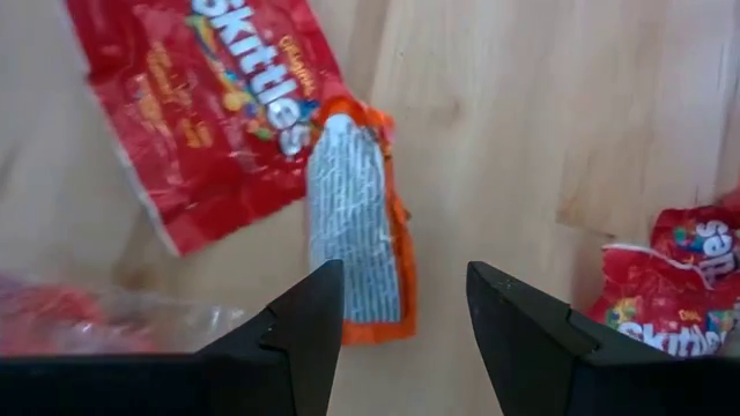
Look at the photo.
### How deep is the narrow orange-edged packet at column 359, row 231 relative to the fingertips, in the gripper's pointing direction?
0.008 m

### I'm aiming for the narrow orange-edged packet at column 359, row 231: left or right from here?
left

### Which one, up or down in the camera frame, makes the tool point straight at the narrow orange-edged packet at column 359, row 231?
up

